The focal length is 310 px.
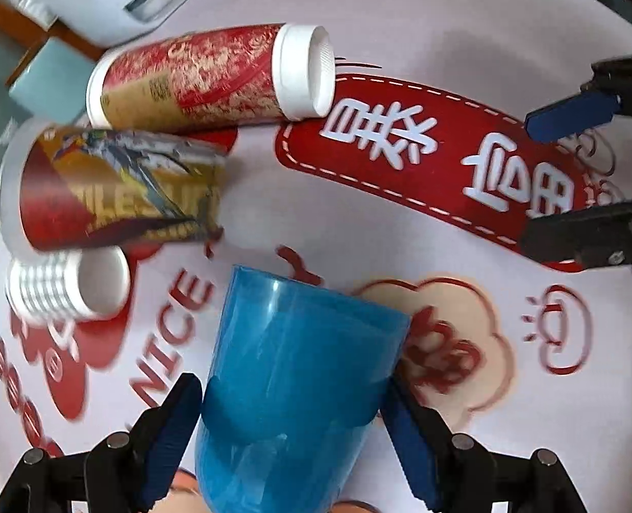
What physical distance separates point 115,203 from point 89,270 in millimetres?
67

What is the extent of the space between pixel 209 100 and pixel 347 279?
0.132 m

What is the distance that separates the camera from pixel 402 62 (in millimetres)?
198

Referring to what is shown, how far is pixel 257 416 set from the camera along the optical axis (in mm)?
84

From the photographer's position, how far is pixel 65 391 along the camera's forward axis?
18.9cm

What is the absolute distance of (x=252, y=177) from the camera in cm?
19.5

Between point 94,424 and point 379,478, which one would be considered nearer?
point 379,478

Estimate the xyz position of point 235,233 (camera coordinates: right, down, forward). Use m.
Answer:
(-0.048, -0.014, 0.185)

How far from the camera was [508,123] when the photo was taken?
164 millimetres

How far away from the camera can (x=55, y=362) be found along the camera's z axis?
0.201 metres

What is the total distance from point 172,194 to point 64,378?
0.211 metres

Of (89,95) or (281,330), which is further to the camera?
(89,95)

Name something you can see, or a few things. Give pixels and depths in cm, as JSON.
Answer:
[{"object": "smooth blue plastic cup", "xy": [293, 402], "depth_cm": 8.3}]

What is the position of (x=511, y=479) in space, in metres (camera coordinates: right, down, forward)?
(0.055, 0.056, 0.056)

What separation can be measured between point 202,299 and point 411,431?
0.462 feet

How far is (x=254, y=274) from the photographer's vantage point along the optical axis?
0.093 meters

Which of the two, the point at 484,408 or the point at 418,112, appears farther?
the point at 418,112

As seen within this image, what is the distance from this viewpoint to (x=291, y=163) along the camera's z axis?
0.624ft
